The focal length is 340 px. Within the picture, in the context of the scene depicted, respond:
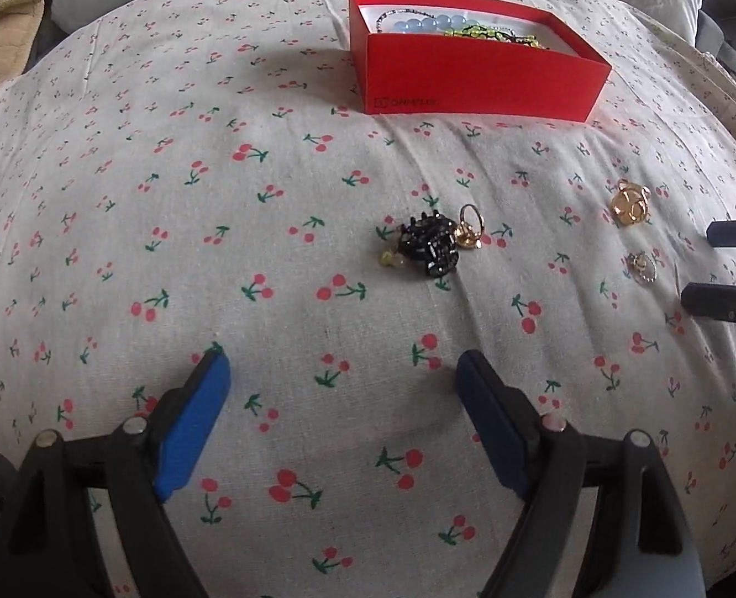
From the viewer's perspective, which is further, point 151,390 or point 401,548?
point 151,390

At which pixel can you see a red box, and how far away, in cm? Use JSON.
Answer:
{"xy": [477, 80], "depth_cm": 16.5}

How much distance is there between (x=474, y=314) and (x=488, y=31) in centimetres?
18.5

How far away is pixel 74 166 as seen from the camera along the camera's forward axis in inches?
6.29

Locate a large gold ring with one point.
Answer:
(629,204)

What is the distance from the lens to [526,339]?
0.121 m

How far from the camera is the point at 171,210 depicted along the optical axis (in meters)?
0.140

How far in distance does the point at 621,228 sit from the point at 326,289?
0.537 ft

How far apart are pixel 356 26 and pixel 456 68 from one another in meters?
0.074

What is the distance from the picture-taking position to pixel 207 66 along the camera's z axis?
0.201m

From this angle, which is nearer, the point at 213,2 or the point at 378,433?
the point at 378,433

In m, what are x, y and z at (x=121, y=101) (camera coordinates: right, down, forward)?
(-0.204, -0.161, 0.192)

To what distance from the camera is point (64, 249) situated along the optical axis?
131 mm

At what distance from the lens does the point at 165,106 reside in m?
0.183

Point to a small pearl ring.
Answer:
(642, 266)

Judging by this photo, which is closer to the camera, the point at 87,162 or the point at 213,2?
the point at 87,162

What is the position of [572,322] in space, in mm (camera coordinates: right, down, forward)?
(86, 11, 124)

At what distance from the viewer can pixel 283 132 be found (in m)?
0.162

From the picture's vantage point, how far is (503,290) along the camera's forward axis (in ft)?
0.429

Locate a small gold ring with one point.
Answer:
[469,227]

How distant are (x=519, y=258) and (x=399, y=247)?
2.15 inches
